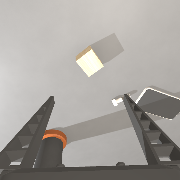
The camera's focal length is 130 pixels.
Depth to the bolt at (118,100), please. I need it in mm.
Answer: 346mm from the camera.
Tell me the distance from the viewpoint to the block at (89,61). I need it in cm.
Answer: 25.9cm from the camera.
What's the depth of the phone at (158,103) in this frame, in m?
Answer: 0.375m or so.
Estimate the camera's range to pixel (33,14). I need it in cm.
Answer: Depth: 23.7cm.
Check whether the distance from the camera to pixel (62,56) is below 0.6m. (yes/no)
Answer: Yes.
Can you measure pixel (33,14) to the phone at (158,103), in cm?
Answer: About 38.1cm.
